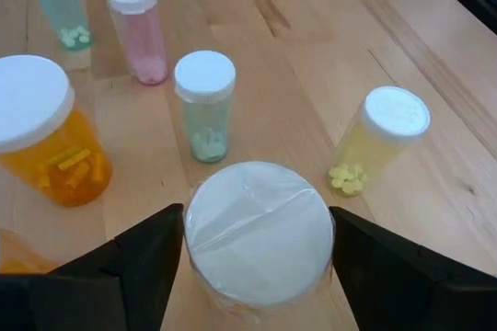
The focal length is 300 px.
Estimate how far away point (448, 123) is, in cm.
20.3
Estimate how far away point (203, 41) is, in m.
0.238
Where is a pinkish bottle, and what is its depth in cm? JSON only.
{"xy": [135, 13], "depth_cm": 16.1}
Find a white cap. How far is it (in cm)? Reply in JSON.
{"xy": [6, 106], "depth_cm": 11.4}
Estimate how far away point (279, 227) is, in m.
0.092
